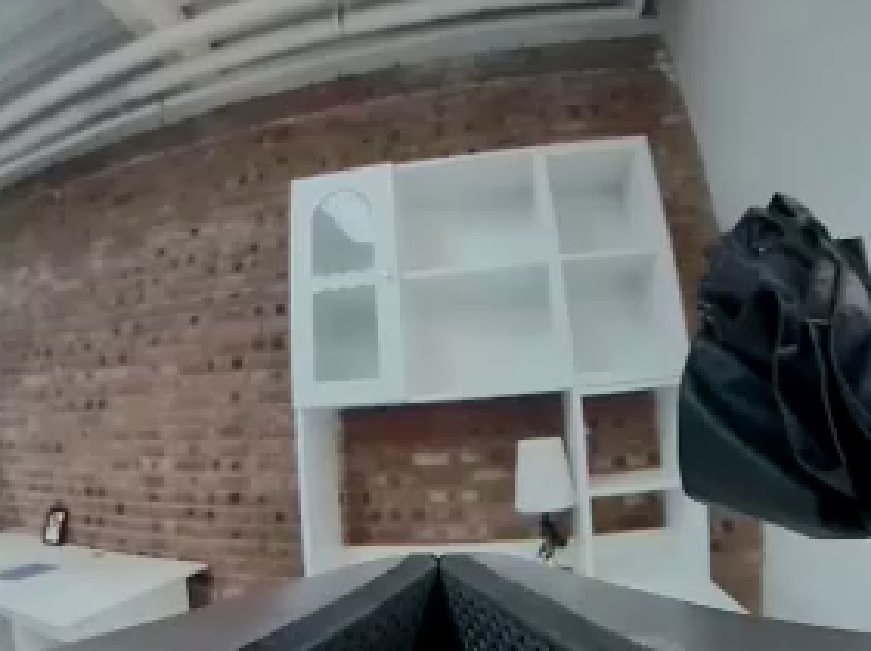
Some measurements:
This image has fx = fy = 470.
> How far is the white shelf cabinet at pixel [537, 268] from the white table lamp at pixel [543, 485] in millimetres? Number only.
547
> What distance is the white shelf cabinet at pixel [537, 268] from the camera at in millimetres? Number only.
1174
